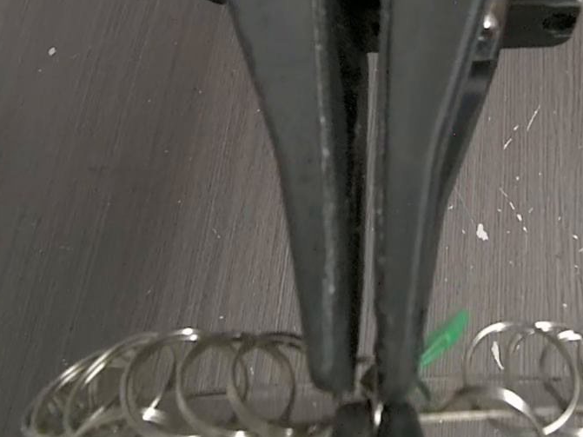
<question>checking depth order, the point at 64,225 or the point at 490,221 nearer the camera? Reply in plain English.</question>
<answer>The point at 490,221.</answer>
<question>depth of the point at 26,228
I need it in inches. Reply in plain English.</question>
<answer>20.8 inches from the camera.</answer>
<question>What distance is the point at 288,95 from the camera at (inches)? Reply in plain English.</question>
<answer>Depth: 3.6 inches.</answer>
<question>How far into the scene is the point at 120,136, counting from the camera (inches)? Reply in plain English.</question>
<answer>Looks like 20.5 inches.</answer>
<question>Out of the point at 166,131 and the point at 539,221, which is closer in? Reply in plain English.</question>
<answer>The point at 539,221.</answer>
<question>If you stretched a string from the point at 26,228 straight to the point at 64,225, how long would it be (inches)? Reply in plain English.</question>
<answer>Straight line: 1.4 inches.</answer>
